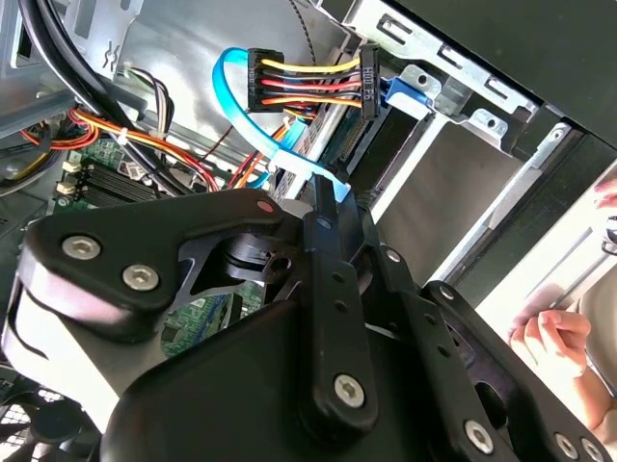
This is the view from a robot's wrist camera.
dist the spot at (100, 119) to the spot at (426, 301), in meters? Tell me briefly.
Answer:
Best guess: 0.20 meters.
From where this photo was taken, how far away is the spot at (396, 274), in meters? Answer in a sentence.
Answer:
It's 0.11 meters away.
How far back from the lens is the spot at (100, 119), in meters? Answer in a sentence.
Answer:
I'd say 0.21 meters.
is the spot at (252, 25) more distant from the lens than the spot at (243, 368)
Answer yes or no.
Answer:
Yes
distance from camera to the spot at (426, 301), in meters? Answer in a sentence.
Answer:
I'd estimate 0.10 meters.
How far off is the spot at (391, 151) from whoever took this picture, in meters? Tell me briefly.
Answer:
Roughly 0.17 meters from the viewpoint.
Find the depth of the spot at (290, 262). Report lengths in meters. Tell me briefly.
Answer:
0.11 meters or so.
